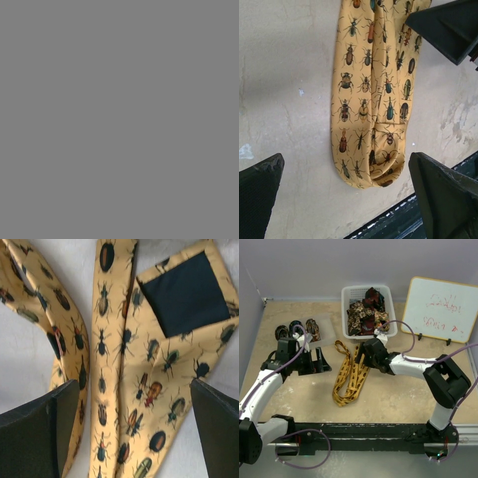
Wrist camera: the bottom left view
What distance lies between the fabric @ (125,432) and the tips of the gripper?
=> about 71 millimeters
